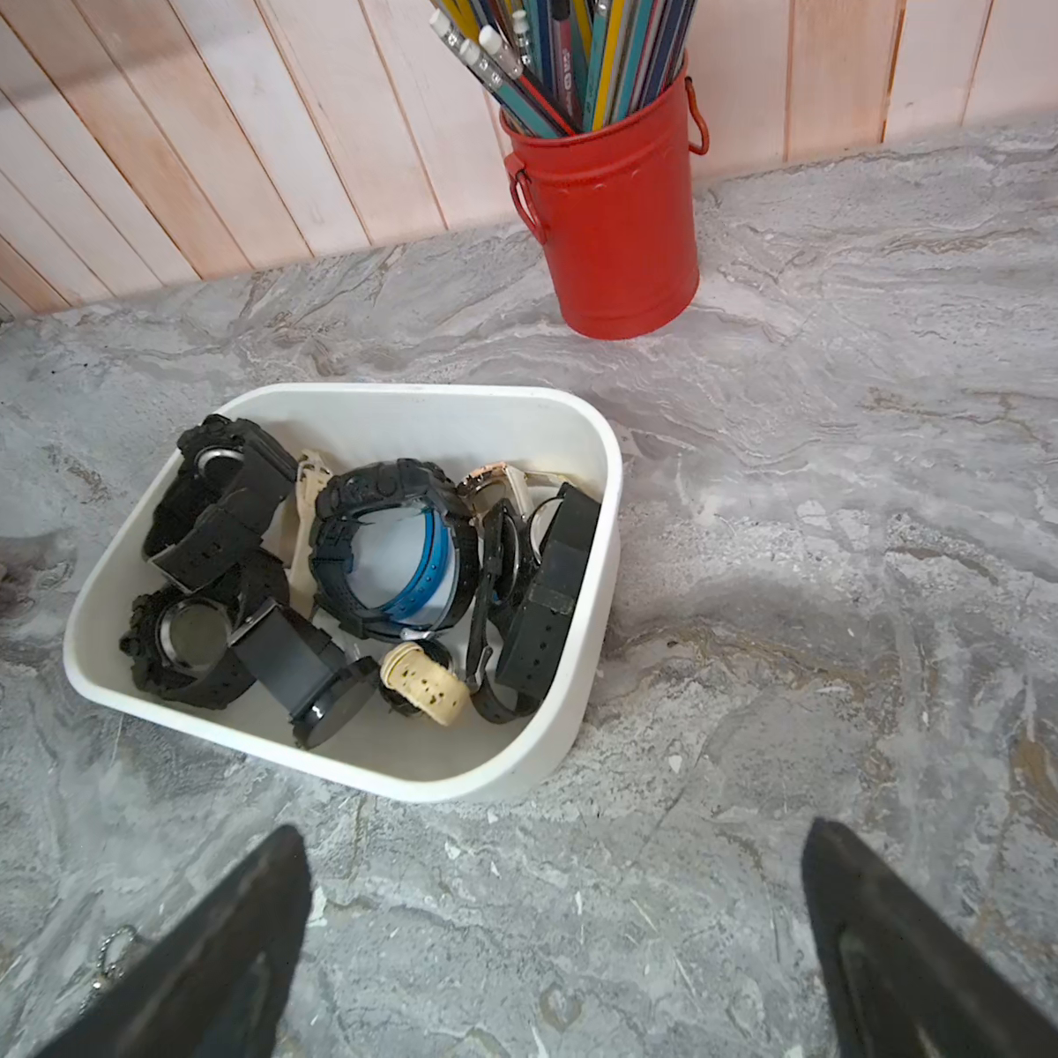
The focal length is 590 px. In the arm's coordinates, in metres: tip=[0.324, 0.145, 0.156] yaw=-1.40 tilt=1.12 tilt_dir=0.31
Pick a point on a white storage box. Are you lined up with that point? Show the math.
White storage box: pixel (465, 428)
Where the gripper would land if it went straight down: (682, 931)
Offset right in the picture ≈ -0.081 m
Offset up in the picture ≈ 0.201 m
Picture right, in the arm's axes = (cos(yaw), sin(yaw)) = (cos(-1.40), sin(-1.40)) = (0.170, -0.985)
Picture up, in the arm's axes = (-sin(yaw), cos(yaw)) = (0.985, 0.170)
Move = offset right · picture right + offset up · picture up = -0.081 · (0.170, -0.985) + 0.201 · (0.985, 0.170) = (0.184, 0.114) m
Target = tip + move = (0.324, 0.145) + (0.184, 0.114) = (0.508, 0.259) m
Distance to move = √(0.184² + 0.114²) = 0.216 m
Lined up (within 0.02 m)? 0.216 ≥ 0.02, so no
